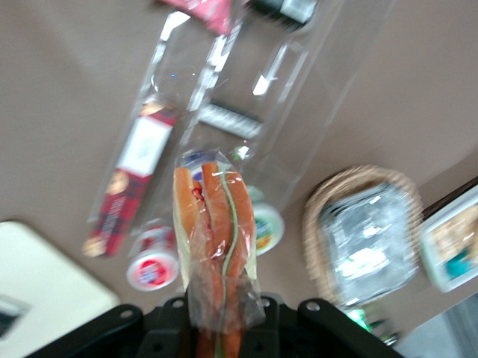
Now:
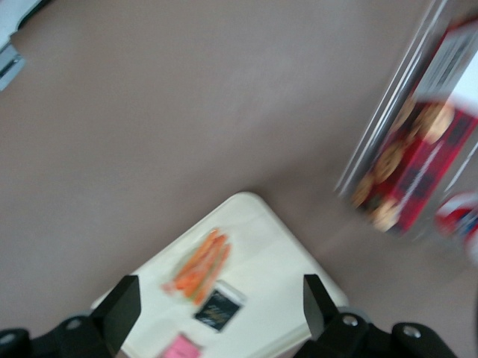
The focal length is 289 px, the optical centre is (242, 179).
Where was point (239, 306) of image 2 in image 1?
[16, 316]
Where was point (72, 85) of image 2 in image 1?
out of view
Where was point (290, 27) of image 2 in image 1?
[29, 82]
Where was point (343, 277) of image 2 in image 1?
[114, 280]
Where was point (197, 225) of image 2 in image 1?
out of view
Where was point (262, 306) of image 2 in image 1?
[47, 311]
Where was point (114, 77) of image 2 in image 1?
out of view
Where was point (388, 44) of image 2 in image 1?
[119, 103]
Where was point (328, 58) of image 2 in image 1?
[69, 111]
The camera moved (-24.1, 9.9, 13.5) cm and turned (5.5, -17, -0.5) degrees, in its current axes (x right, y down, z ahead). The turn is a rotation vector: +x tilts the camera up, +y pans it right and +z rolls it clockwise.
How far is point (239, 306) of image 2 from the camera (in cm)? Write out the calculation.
In image 1: (16, 316)
Lens distortion: small
Without the rotation = (16, 316) rotated by (-5.5, 17, 0.5) degrees = (123, 324)
Parallax in x = 123 - 239 = -116 px
Pixels from centre = 123 - 242 = -119 px
Depth = (focal length * move right - pixels from centre * move ahead) / parallax = (289 * (-24.1) - (-119) * 13.5) / (-116) = (-6964.9 - (-1606.5)) / (-116) = -5358.4 / (-116) = 46.2 cm
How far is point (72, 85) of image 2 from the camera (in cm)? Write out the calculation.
In image 1: out of view, so can't triangulate
Depth by eye: about 42.4 cm
